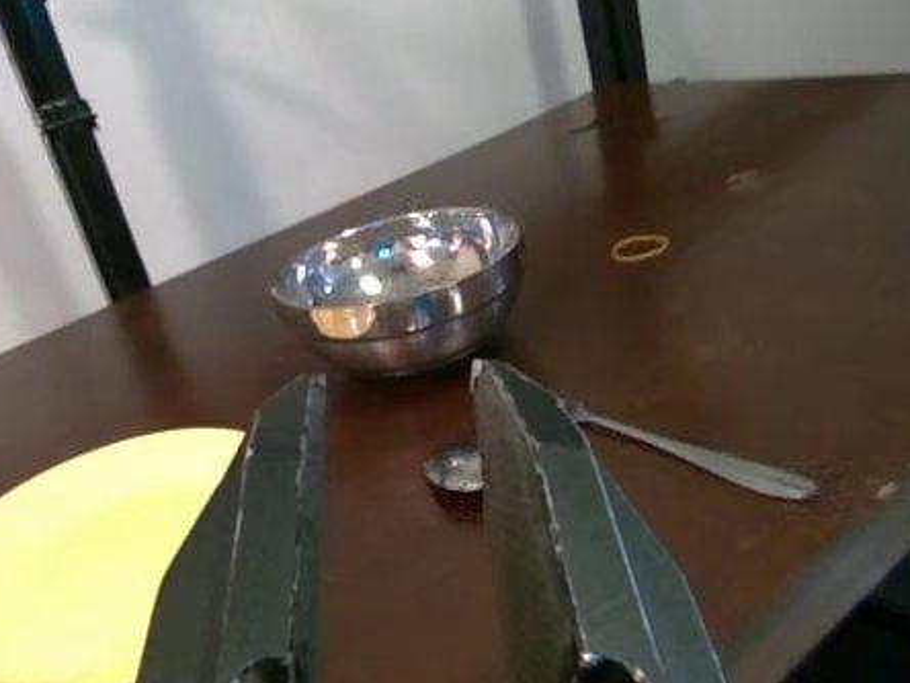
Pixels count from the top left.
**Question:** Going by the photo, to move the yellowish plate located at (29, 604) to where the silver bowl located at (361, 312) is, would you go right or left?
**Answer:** right

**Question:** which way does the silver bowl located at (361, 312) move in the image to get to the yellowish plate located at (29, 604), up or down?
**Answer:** down

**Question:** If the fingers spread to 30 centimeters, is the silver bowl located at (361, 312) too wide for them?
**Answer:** nope

